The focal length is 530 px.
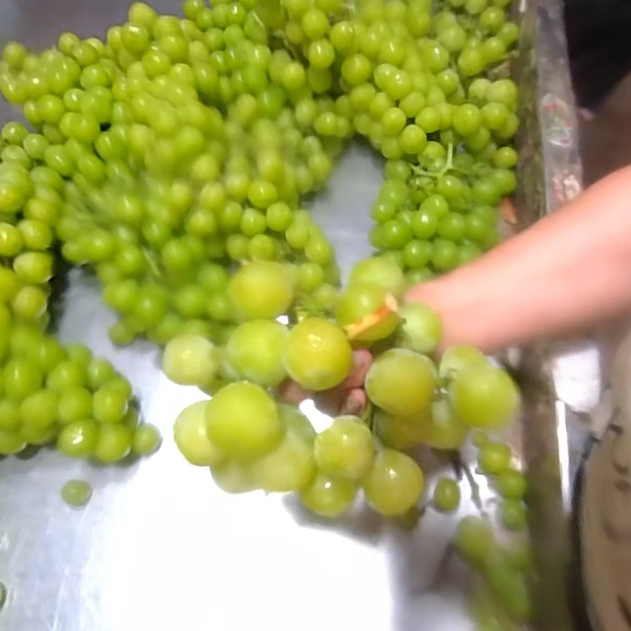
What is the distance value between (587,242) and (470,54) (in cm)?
34.9

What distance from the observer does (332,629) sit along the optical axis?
40.5 centimetres

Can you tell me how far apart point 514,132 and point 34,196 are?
1.619ft

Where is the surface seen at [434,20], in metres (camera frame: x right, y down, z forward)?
(0.152, -0.377, 0.680)

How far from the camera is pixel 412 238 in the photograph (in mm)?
479

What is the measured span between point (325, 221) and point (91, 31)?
1.476 ft

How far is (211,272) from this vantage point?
0.480 meters

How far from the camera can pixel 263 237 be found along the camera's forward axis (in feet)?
1.624

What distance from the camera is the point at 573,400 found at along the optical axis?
0.380 meters

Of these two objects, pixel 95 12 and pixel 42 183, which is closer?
pixel 42 183

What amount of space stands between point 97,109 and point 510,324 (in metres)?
0.455

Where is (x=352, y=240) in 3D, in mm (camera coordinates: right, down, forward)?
(39, -80, 569)

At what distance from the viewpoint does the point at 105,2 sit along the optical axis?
28.90 inches

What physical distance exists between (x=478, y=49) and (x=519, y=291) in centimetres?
38.2

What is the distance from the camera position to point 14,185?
1.620 feet

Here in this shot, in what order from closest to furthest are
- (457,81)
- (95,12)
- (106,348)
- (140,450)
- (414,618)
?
(414,618) < (140,450) < (106,348) < (457,81) < (95,12)

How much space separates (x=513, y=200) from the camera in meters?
0.556

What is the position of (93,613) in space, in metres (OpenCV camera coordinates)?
(-0.172, 0.231, 0.413)

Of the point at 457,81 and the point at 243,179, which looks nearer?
the point at 243,179

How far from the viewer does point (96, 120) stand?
542 mm

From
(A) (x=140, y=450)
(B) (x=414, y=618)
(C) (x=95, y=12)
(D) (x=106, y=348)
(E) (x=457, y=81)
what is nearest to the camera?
(B) (x=414, y=618)

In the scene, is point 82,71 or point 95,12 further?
point 95,12

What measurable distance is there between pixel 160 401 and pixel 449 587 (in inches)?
11.22
